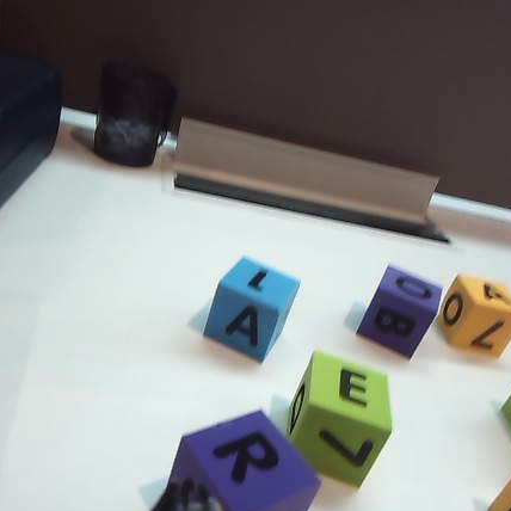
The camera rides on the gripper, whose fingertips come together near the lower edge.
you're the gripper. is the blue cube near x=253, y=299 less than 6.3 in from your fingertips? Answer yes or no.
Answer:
no
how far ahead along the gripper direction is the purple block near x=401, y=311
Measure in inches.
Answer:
12.6 in
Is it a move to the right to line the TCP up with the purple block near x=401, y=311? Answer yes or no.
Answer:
yes
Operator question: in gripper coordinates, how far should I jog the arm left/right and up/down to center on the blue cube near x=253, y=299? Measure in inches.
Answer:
right: 0.7 in and down: 4.5 in
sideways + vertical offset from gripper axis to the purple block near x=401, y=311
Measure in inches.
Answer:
right: 5.6 in and down: 6.1 in
